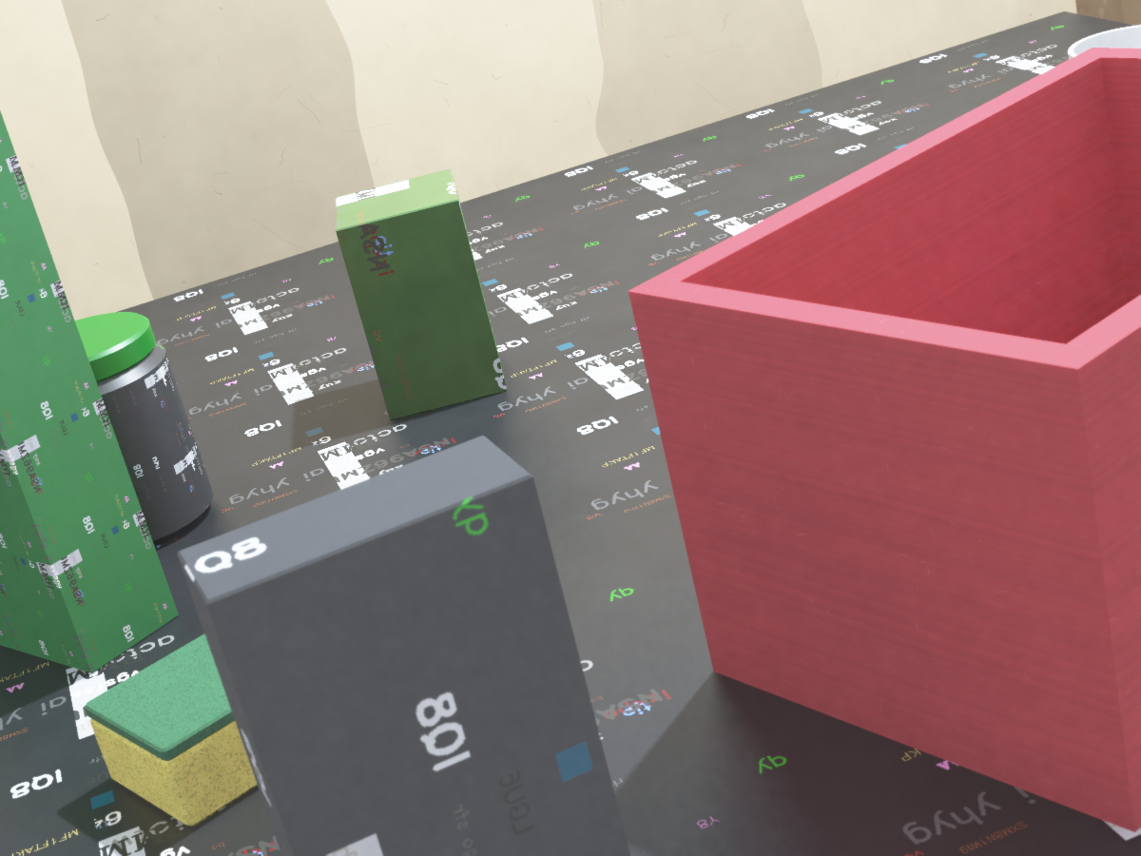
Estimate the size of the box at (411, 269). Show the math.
True size: about 13.6 cm
Endpoints: (389, 183), (446, 405)
Size in pixels = sqrt((446 - 389)^2 + (405 - 183)^2) = 229 px
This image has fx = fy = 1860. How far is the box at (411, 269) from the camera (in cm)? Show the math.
Distance = focal length * true size / size in pixels = 1860 * 13.6 / 229 = 110.5 cm
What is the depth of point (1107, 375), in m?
0.561
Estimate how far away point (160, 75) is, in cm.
138.0
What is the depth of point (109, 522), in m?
0.886
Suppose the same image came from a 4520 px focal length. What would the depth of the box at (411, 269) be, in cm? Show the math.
Distance = focal length * true size / size in pixels = 4520 * 13.6 / 229 = 268.4 cm
